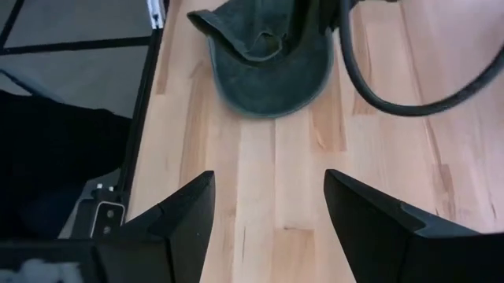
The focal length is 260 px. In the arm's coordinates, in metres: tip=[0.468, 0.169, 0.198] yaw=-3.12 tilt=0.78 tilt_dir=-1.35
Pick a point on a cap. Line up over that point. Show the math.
Cap: pixel (268, 67)
Spot straight below the gripper: (296, 226)
Gap right in the image ≈ -0.023 m
Gap up in the image ≈ 0.206 m
Image right, in the arm's axes = (cos(yaw), sin(yaw)) = (cos(-3.12), sin(-3.12)) = (-1.000, -0.022)
Image up, in the arm's axes = (-sin(yaw), cos(yaw)) = (0.022, -1.000)
Move = gap right × image right + gap up × image up = -0.023 × (-1.000, -0.022) + 0.206 × (0.022, -1.000) = (0.028, -0.205) m
New position = tip + move = (0.468, 0.169) + (0.028, -0.205) = (0.496, -0.036) m
Distance to move = √(0.028² + (-0.205)²) = 0.207 m
Already lined up (within 0.02 m)? 0.207 ≥ 0.02, so no
